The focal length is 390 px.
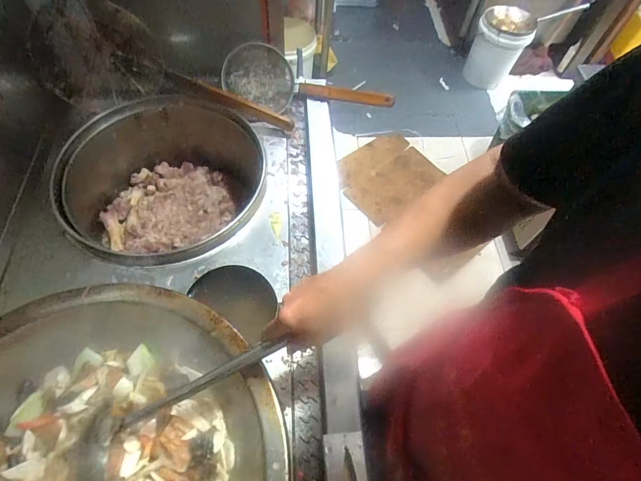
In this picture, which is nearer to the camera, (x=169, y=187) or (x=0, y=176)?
(x=0, y=176)

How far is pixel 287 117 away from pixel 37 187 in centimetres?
63.6

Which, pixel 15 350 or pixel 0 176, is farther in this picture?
pixel 0 176

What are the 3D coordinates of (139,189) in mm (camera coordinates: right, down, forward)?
(-556, -158, 1186)

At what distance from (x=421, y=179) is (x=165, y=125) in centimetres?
126.0

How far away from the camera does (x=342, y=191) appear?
179.4cm

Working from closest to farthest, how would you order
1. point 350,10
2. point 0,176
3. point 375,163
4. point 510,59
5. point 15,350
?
point 15,350
point 0,176
point 375,163
point 510,59
point 350,10

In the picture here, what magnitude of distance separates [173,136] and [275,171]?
1.219 ft

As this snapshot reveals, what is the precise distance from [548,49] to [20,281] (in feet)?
8.322

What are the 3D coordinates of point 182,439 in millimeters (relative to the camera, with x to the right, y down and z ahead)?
(-206, 296, 573)

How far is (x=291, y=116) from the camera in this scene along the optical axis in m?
1.075

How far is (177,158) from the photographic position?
1208 mm

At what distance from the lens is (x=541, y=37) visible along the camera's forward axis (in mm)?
2016

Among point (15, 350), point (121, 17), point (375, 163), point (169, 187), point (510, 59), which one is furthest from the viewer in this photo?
point (510, 59)

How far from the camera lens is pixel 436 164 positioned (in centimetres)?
199.3

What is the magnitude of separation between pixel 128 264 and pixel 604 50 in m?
2.554

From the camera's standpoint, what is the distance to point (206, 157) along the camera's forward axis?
3.979 feet

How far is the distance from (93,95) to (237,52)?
41.1 centimetres

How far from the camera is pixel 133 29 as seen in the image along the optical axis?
0.985m

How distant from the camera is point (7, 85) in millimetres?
896

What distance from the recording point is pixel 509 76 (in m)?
2.170

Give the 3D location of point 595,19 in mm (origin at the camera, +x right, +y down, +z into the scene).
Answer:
(1409, -1129, 1971)

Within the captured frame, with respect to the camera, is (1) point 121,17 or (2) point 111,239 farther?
(2) point 111,239
